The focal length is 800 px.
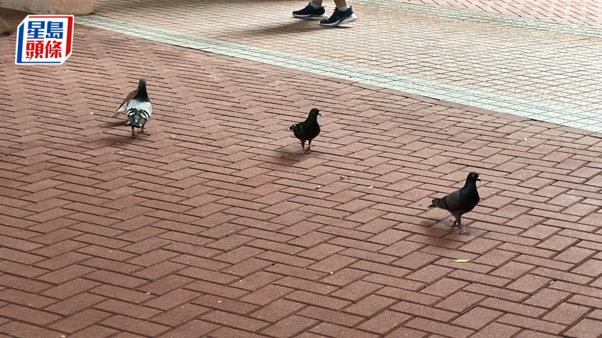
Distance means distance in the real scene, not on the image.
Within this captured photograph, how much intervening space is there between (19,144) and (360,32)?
242 inches

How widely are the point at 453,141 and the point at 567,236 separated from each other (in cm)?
200

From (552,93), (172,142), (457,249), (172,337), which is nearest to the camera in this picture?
(172,337)

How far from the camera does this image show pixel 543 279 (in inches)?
190

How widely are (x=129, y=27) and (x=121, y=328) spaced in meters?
8.05

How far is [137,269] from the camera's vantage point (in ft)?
15.8

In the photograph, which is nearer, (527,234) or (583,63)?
(527,234)

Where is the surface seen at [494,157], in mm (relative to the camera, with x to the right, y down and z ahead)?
(1652, -98, 6828)

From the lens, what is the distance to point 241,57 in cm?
998

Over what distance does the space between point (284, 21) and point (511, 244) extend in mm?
7746

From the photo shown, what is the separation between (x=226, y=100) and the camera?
325 inches

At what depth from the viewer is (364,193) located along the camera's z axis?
19.8 ft

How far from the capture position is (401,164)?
6.63 metres

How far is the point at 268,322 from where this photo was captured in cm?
425

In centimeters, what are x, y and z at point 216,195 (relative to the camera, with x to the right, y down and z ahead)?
(-63, 19, 593)

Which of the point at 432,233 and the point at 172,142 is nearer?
the point at 432,233

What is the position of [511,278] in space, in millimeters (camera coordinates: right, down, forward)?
(1274, 663, 4824)

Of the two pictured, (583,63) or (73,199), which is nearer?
(73,199)

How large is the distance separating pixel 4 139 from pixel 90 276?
2707mm

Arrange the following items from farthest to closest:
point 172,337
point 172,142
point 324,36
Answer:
point 324,36 > point 172,142 > point 172,337

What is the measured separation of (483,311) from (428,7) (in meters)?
10.3

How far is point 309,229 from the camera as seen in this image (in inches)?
214

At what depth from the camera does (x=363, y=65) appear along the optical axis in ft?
32.1
